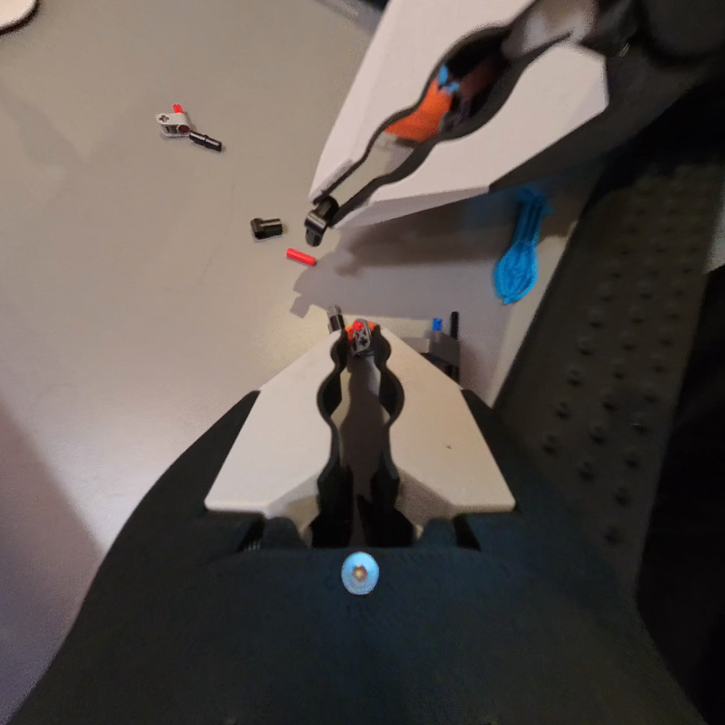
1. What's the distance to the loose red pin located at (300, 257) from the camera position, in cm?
16.7
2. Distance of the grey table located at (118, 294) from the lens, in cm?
14.6
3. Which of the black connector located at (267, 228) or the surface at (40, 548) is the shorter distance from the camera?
surface at (40, 548)
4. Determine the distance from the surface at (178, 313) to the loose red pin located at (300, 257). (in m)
0.068
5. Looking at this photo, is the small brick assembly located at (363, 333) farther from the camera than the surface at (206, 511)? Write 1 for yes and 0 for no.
1
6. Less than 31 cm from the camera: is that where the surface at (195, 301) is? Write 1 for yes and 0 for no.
1
